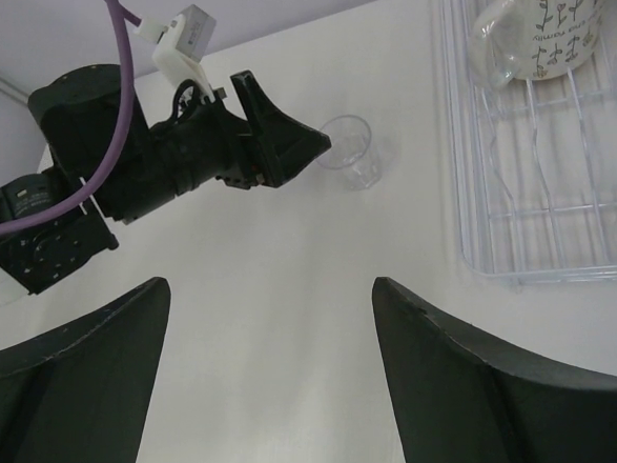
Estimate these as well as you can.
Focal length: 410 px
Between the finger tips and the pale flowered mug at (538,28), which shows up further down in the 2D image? In the 2D image, the finger tips appear further down.
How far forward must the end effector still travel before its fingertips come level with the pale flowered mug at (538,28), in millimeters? 266 millimeters ahead.
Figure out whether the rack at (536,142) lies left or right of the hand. I'm going with right.
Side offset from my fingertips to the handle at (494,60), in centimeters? It comes to 20 centimeters to the right.
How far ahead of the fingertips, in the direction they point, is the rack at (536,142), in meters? Something like 0.24 meters.
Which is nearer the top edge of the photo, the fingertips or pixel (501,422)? The fingertips are nearer the top of the photo than pixel (501,422).
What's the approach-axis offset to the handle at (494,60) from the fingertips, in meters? 0.28 meters from the fingertips.
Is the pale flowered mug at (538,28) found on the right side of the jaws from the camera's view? Yep
